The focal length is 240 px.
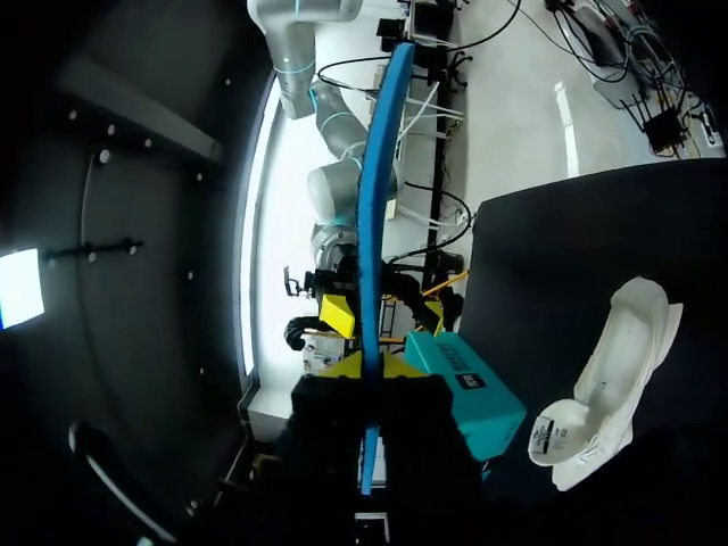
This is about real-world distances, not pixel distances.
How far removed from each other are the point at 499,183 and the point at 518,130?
19.50 inches

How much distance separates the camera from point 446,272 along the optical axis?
2.443 meters

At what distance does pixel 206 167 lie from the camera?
2338mm

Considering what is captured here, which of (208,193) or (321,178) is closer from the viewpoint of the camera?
(321,178)

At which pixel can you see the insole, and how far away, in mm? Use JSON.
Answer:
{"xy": [370, 217], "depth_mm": 78}

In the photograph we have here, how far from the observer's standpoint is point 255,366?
3.226 m

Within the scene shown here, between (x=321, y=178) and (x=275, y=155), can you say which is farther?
(x=275, y=155)

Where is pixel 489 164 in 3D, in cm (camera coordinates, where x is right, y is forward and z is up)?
(109.5, 184.1, 94.1)

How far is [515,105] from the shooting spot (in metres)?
1.301

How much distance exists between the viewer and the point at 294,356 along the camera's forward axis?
10.646 ft

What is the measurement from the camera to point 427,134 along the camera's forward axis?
291.7 centimetres

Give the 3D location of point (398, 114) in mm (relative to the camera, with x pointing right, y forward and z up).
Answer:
(10, 68, 51)

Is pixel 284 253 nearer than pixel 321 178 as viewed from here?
No

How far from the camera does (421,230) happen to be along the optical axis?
311.5 cm

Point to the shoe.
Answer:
(609, 388)

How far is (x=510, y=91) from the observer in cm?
132.9

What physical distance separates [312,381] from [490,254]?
0.587 metres

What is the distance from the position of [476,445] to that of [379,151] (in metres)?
0.466

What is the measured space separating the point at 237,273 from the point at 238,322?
66.1 centimetres
